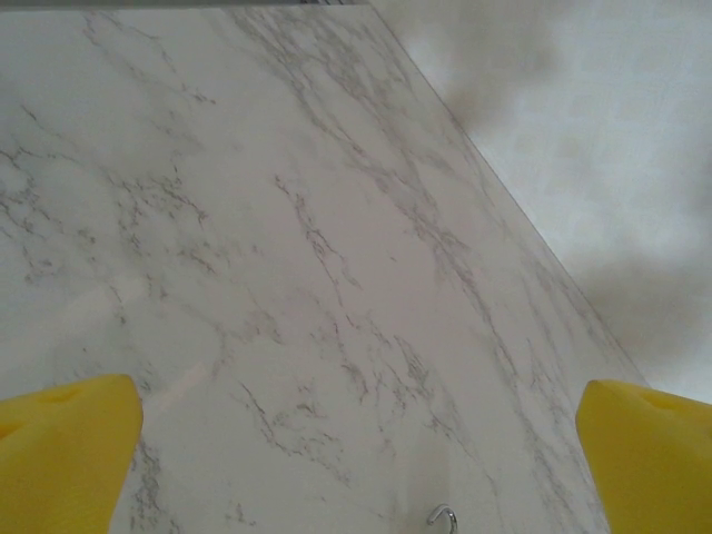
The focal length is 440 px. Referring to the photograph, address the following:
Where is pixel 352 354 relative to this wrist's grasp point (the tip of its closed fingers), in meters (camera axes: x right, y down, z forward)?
(-0.003, 0.027, 0.183)

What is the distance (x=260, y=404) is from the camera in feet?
0.736

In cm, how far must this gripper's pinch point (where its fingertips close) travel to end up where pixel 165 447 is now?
13.4

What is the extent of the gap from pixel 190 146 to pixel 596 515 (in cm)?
43.9

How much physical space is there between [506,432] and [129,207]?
0.312 m

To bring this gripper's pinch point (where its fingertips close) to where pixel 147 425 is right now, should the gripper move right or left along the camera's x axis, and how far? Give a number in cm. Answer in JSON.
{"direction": "left", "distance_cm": 9.1}

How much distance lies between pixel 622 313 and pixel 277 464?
0.517 m

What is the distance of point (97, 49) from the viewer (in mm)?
254

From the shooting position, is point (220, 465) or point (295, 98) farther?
point (295, 98)

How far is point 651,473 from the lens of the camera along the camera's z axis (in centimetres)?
7.3

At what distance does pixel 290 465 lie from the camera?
0.220 meters

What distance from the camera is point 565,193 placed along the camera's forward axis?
1.724 ft

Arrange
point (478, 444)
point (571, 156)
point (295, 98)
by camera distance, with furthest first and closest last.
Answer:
point (571, 156) → point (295, 98) → point (478, 444)

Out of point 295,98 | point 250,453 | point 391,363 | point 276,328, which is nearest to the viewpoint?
point 250,453

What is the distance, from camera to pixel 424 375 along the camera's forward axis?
312 millimetres

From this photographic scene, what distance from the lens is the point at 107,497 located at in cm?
8.5

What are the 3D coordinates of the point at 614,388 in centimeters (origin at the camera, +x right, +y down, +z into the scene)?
(5.1, 2.4, 8.4)

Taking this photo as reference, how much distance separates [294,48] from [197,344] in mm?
289

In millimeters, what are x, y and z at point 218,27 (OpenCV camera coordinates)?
(-105, -183, 333)

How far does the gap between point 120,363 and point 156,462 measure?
4.5 cm

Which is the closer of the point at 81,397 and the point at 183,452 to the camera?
the point at 81,397

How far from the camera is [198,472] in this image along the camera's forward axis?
0.192m

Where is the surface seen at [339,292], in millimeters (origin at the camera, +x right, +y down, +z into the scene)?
(-10, 18, 294)

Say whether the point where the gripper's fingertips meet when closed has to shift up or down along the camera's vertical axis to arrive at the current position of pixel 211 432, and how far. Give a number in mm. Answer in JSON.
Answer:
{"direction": "down", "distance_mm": 49}

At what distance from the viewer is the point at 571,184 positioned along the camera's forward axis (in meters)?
0.517

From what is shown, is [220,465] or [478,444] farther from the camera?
[478,444]

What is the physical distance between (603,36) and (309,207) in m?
0.364
